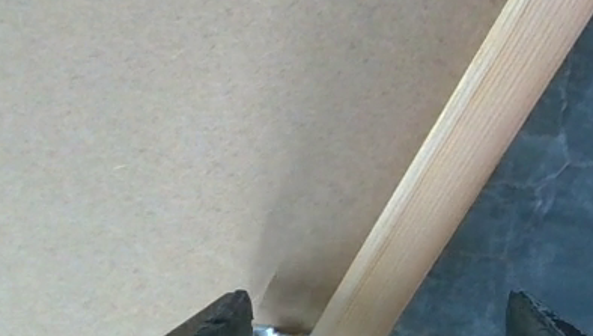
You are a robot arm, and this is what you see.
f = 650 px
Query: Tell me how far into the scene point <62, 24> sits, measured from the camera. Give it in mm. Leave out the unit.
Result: 169
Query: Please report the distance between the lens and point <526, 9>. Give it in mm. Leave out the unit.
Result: 132
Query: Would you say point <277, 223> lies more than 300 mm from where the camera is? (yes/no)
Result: No
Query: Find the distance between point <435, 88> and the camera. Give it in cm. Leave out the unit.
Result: 14.1
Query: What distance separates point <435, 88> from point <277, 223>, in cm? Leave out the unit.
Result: 5.0
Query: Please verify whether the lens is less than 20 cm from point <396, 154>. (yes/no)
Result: Yes
